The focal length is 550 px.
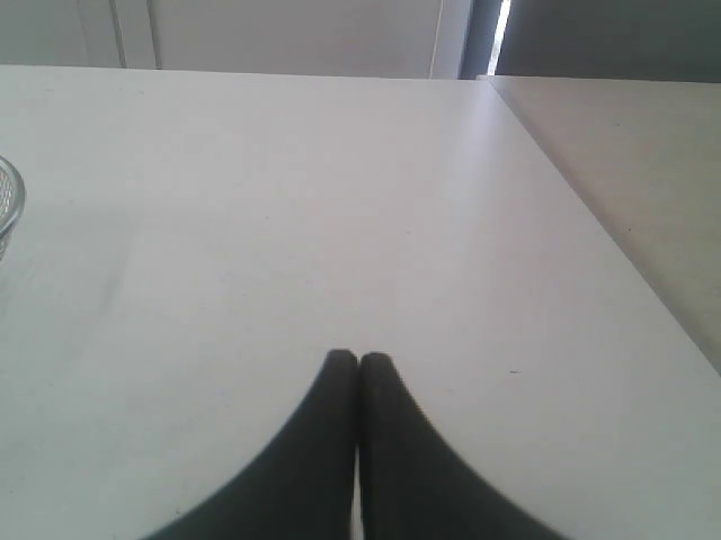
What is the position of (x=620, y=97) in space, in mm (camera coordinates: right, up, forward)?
(339, 192, 729)

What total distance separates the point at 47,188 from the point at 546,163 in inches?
17.68

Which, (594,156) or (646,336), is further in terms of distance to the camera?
(594,156)

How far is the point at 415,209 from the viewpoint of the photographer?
1.524 ft

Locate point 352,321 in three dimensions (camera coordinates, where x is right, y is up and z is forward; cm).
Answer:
(-0.5, -4.9, 35.4)

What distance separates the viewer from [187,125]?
0.574 m

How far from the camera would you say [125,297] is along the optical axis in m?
0.361

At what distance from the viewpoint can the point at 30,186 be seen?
46.4 centimetres

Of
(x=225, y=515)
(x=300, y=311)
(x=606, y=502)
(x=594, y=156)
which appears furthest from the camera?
(x=594, y=156)

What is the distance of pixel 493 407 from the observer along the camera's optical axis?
30.4cm

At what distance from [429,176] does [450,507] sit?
0.462 m

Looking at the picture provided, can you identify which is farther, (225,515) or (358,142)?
(358,142)

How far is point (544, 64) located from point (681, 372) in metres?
0.729

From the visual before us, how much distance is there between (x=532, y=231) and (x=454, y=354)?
6.27 inches

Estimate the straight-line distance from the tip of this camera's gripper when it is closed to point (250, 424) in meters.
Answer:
0.187

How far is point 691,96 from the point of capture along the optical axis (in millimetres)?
746

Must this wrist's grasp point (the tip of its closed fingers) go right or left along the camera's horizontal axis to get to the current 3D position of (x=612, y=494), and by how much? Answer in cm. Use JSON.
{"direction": "right", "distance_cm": 12.1}

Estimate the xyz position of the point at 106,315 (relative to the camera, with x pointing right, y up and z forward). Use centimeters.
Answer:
(-15.8, -4.4, 34.8)

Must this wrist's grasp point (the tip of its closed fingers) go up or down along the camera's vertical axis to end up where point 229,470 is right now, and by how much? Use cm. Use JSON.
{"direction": "down", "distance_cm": 7.6}

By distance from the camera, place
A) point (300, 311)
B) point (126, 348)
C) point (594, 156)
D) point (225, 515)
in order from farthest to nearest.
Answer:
point (594, 156)
point (300, 311)
point (126, 348)
point (225, 515)

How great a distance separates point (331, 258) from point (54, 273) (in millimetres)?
187

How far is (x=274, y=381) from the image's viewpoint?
0.311 meters

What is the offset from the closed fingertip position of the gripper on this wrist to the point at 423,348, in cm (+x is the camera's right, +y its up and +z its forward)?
(3.9, -3.1, 21.8)

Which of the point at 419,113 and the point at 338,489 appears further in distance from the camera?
the point at 419,113

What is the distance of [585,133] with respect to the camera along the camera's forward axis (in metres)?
0.631

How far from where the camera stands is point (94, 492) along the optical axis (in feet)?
0.839

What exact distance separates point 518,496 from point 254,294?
20.0 cm
